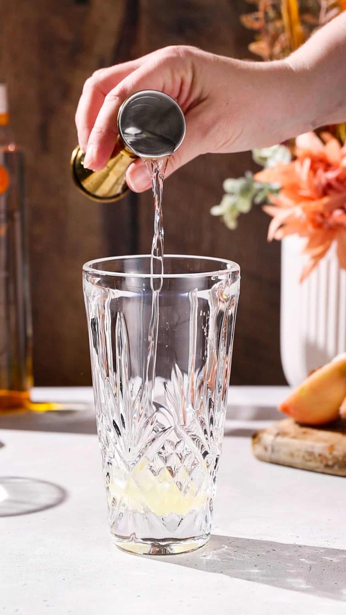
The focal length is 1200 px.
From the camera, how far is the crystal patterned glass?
approx. 62.9 cm

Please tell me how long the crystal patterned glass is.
approx. 15.7 cm

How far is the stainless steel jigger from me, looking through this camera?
approx. 64.0 cm

